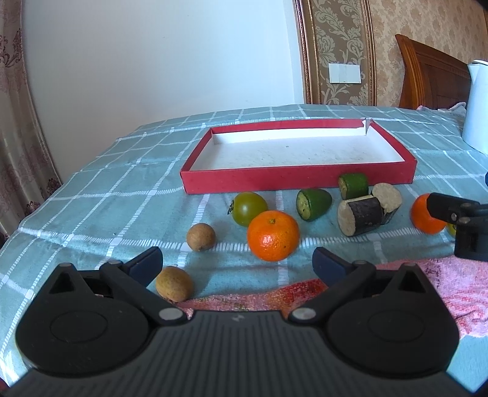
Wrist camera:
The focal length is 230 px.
Q1. Looking at the orange at pixel [273, 233], how wide is it (centimetres)? Tell me briefly.
A1. Something like 4.3 cm.

Q2. Straight-line distance, the green tomato at pixel [248, 204] to the orange at pixel [273, 233] (centimetres)? Tell me briefly.
A2. I get 4.9 cm.

Q3. Pick the nearer of the green tomato at pixel [248, 204] and the orange at pixel [273, 233]. Tell me briefly.
A3. It looks like the orange is nearer.

